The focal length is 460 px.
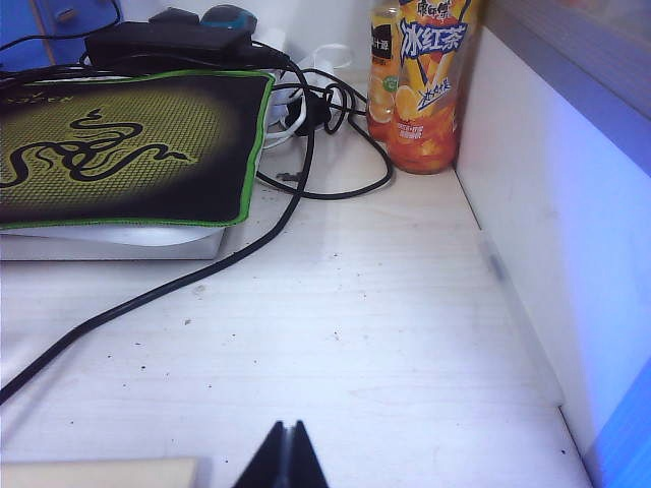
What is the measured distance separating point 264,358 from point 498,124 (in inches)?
9.18

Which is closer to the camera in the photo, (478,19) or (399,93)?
(478,19)

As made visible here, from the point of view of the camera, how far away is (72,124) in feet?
1.232

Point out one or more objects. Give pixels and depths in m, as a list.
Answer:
- mouse mat (122, 154): 0.333 m
- orange juice bottles (427, 81): 0.388 m

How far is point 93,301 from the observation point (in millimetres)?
308

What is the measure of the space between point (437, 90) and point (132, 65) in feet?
0.986

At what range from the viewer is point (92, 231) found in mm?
270

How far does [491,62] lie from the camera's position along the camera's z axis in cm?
35.5

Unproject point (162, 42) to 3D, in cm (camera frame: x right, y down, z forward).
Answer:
(-16.4, -19.5, 45.1)

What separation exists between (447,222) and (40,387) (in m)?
0.299

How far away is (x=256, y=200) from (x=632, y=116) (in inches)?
11.26

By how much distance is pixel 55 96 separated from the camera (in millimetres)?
427

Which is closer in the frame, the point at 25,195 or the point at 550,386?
the point at 550,386

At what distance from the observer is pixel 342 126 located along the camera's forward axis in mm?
528

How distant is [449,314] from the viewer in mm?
296

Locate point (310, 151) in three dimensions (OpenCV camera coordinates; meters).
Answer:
(-0.020, -0.089, 0.453)

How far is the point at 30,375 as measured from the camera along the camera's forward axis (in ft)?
0.849

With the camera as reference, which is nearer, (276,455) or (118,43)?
(276,455)
